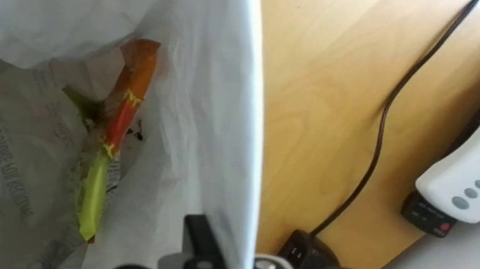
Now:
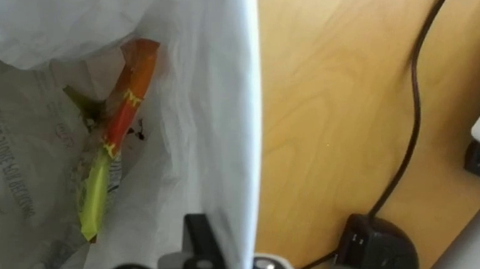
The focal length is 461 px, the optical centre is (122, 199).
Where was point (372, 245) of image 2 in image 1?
[308, 261]
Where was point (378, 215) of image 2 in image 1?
[318, 236]
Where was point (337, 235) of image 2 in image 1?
[278, 246]
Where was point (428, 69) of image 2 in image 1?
[396, 117]
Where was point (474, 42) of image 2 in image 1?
[438, 105]
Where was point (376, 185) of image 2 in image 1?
[324, 210]
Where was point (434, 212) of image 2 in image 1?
[365, 245]
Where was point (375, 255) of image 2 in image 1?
out of view
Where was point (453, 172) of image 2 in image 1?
[390, 214]
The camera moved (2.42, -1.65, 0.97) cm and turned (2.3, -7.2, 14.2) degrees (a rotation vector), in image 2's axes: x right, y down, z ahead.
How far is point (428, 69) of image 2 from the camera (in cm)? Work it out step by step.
Match in image 1: (396, 117)
Lens distortion: small
Corrected for the turn = (396, 117) rotated by (-2.3, 7.2, -14.2) degrees = (448, 53)
Parallax in x = 448 − 428 = 20 px
Pixels from centre = 448 − 122 = 326 px
Depth = (focal length × move right − pixels from centre × move ahead) ÷ parallax = (461 × 2.42 − 326 × 0.97) ÷ 20 = (1115.62 − 316.22) ÷ 20 = 799.4 ÷ 20 = 40.0 cm
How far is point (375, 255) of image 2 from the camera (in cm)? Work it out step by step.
Match in image 1: out of view, so can't triangulate
Depth by eye ≈ 40.0 cm
